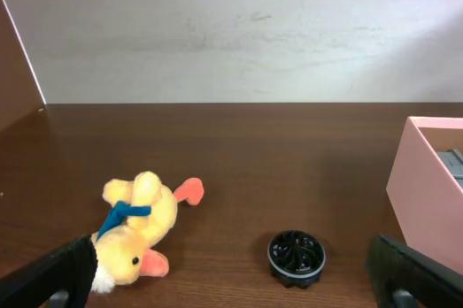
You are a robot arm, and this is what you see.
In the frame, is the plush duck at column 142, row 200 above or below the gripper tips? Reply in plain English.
In the frame, the plush duck at column 142, row 200 is above the gripper tips.

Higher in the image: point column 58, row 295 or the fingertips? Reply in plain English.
In the image, the fingertips appear higher than point column 58, row 295.

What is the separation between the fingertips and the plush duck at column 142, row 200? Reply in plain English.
Straight-line range from the fingertips to the plush duck: 19.6 centimetres.

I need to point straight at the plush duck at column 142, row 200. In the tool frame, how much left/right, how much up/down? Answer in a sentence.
To line the gripper up with the plush duck at column 142, row 200 in its own frame, it should move 8.6 centimetres to the left and 9.0 centimetres down.

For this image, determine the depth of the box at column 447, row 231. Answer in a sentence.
The box at column 447, row 231 lies at roughly 21.9 centimetres from the camera.

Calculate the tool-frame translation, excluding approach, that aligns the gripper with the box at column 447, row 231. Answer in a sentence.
In the gripper's frame, pointing the fingers straight at the box at column 447, row 231 calls for a shift of 16.5 centimetres to the right and 8.1 centimetres down.

